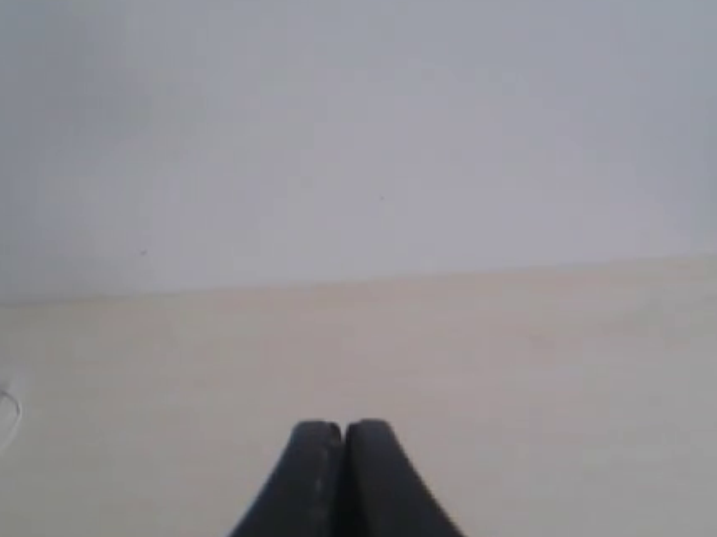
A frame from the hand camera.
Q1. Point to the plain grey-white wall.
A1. (309, 83)

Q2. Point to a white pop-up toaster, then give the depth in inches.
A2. I can't spot any white pop-up toaster.

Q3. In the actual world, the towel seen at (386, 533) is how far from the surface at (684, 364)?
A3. No towel in view, so I can't say.

